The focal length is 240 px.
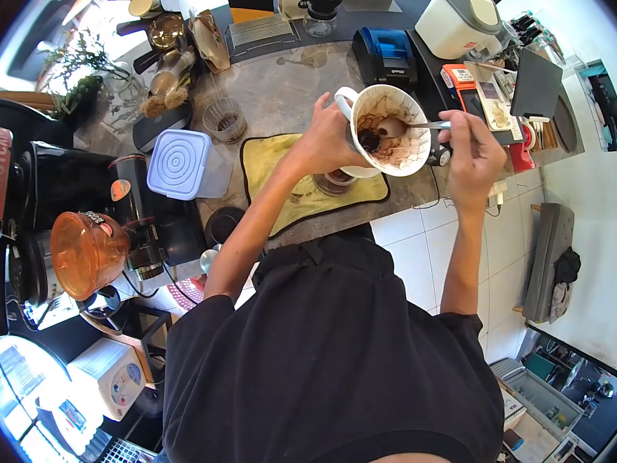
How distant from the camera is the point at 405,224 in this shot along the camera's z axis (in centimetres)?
147.6

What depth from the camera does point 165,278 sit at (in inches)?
20.06

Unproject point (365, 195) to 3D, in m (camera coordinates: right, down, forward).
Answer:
(0.129, -0.082, 0.521)

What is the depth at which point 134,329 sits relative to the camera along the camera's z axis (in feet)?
4.352

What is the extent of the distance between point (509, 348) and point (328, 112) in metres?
3.346

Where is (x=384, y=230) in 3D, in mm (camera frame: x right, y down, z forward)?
(479, -6, 1440)

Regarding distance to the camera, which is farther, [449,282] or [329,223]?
[329,223]

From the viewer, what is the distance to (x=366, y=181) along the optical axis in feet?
1.727

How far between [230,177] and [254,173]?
55 millimetres

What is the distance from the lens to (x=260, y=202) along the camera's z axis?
1.024ft

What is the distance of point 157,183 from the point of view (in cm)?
31.7

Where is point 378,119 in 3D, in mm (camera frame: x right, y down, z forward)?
(93, -152, 284)

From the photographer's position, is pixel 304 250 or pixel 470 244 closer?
pixel 470 244

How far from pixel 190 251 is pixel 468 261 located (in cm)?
54.0

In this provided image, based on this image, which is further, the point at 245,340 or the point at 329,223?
the point at 329,223

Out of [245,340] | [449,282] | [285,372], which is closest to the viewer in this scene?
[285,372]

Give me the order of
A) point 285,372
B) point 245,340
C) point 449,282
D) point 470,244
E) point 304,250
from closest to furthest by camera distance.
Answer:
point 285,372 → point 245,340 → point 470,244 → point 449,282 → point 304,250

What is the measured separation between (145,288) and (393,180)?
27.52 inches

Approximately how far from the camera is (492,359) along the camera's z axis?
5.677 ft

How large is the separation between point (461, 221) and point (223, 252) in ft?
1.081

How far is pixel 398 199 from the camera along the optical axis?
0.541 meters

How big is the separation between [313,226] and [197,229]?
0.265m

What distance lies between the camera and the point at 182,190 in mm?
321
